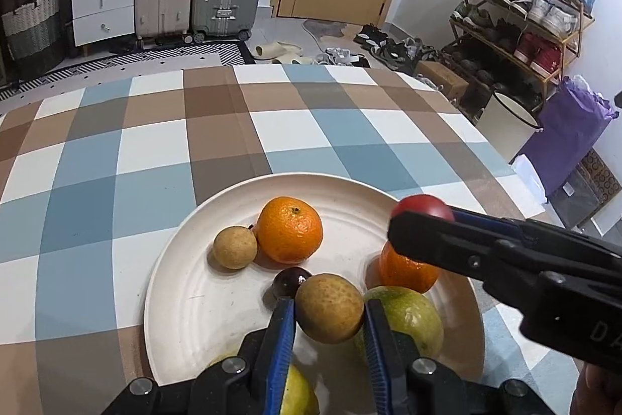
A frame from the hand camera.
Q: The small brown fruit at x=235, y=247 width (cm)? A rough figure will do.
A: 3 centimetres, roughly.
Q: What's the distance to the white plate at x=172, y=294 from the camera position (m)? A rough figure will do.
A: About 0.19 metres.
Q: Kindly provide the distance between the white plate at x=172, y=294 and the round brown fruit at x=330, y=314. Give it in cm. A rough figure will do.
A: 12 centimetres
